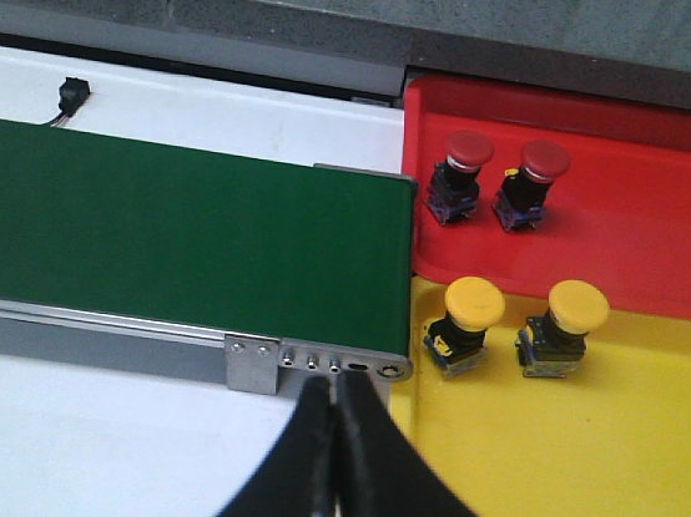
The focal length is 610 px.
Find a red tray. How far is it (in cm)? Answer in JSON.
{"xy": [640, 222], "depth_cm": 54.5}
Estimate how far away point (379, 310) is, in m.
0.381
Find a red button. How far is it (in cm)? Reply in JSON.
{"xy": [470, 147], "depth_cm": 47.1}
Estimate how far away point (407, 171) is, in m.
0.514
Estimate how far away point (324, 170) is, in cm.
45.2
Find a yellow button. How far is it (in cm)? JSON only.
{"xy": [474, 299], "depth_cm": 38.4}
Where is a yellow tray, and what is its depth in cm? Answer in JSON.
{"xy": [604, 465], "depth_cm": 40.2}
